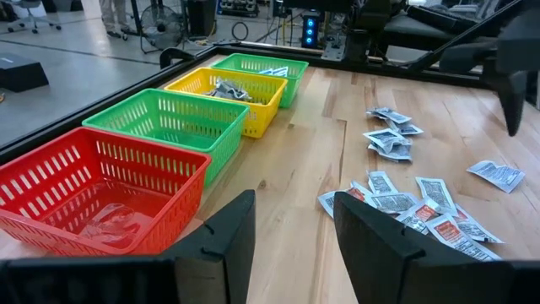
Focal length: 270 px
tip-to-yellow basket seen at (265, 87) offset (inches; positive means left and up and forward): +0.9, +0.2, +14.6
L/R of the white packet seen at (504, 176) w.r.t. gripper: right
the white packet seen at (504, 176) forward offset from fingertips along the tool axis (inches): 8.5
